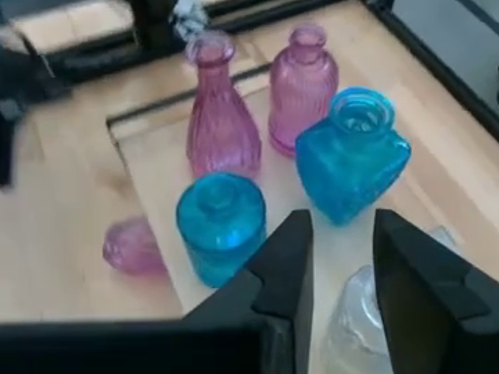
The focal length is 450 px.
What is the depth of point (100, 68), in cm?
66.6
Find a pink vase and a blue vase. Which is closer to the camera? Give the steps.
Pink vase: pixel (305, 65), depth ≈ 36.9 cm
Blue vase: pixel (354, 153), depth ≈ 32.2 cm
Compare the depths: 32.2 < 36.9
Answer: blue vase
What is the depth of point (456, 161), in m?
0.629
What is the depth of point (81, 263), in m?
0.518
